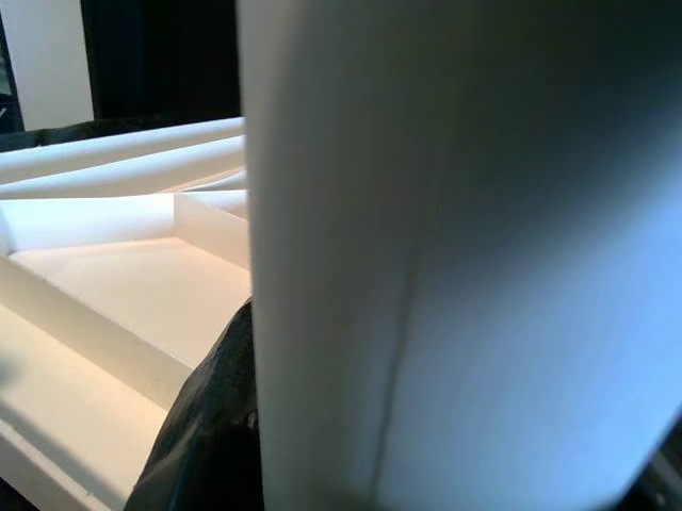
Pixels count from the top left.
Operator: Is the point at (x=367, y=276) at a shallower depth than the point at (x=175, y=213)? True or false?
Robot: true
Operator: Distance of the point at (x=457, y=350) from the lens?
Robot: approximately 5.5 cm
Operator: How far away from the viewer does the point at (x=418, y=120) sit?
Robot: approximately 4.4 cm
Operator: Would you say the point at (x=555, y=96) sits under 2 cm away from the camera? True or false?
Robot: false
Operator: what is distance of the point at (x=464, y=241) to the camera
Robot: approximately 4.8 cm
Operator: Please determine how far apart the point at (x=294, y=193) and the point at (x=464, y=241) are.
Robot: approximately 2.1 cm
Operator: Please tell me the depth of the point at (x=294, y=193) as seen from the camera.
Robot: approximately 5.2 cm
Operator: Distance, the point at (x=175, y=213) to the point at (x=418, y=120)?
Robot: approximately 28.9 cm
